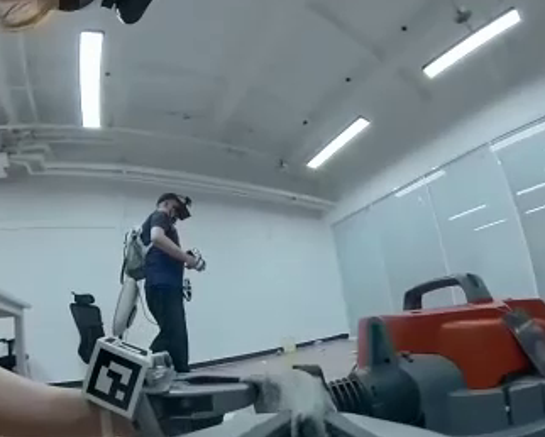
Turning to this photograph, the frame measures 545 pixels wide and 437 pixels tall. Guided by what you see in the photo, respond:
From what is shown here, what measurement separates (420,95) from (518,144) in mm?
1762

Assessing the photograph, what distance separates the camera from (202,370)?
10.897 feet

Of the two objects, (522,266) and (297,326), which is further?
(297,326)

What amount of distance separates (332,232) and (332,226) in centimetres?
14.7

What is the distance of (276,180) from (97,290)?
3.71 meters

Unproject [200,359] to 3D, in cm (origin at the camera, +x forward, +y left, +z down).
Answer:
(341.6, 115.4, 205.8)

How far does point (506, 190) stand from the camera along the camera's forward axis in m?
2.63

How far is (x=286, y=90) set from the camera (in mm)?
4028

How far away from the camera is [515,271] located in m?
2.35

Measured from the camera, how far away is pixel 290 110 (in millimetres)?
4407

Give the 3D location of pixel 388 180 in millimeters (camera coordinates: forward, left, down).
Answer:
(4393, -2024, -754)

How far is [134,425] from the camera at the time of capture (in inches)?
8.08

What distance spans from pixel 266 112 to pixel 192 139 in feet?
4.68

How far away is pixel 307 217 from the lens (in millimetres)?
5480

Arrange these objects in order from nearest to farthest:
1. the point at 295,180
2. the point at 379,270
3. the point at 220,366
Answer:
the point at 220,366 < the point at 379,270 < the point at 295,180

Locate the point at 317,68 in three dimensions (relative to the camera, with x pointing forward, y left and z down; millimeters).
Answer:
(3670, -587, -2209)

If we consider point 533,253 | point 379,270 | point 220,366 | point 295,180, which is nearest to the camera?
point 533,253

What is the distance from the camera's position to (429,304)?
10.840ft

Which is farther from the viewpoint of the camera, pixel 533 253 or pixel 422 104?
pixel 422 104

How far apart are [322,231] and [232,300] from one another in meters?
2.52

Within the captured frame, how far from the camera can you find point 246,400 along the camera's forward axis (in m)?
0.26

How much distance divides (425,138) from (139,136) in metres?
4.48
